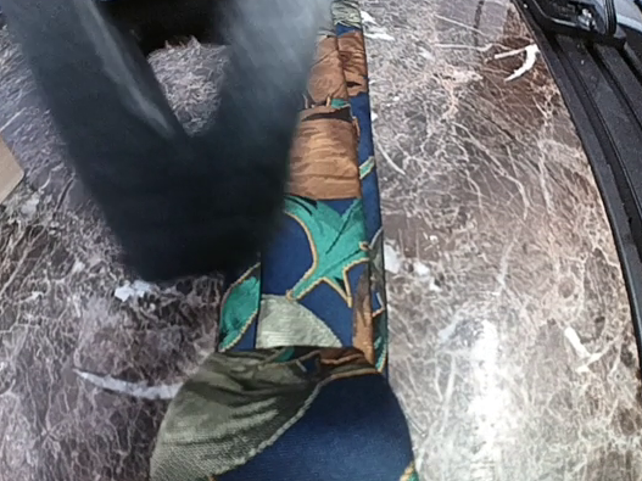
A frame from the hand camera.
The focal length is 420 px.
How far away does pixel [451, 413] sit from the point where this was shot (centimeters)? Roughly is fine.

10

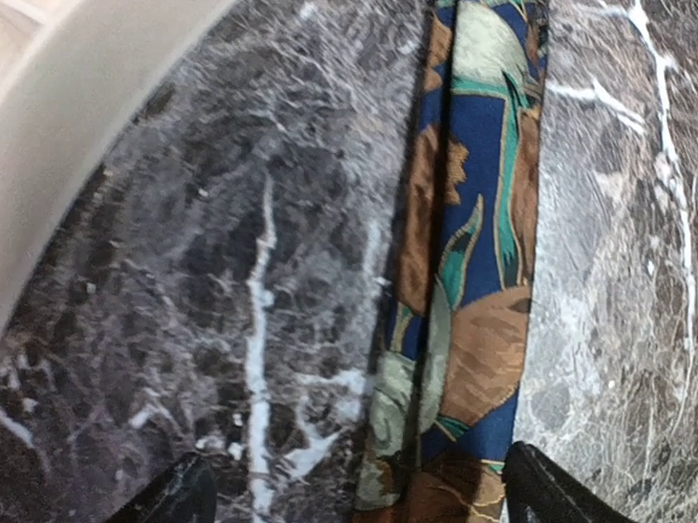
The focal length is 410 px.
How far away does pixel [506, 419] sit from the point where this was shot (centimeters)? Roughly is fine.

11

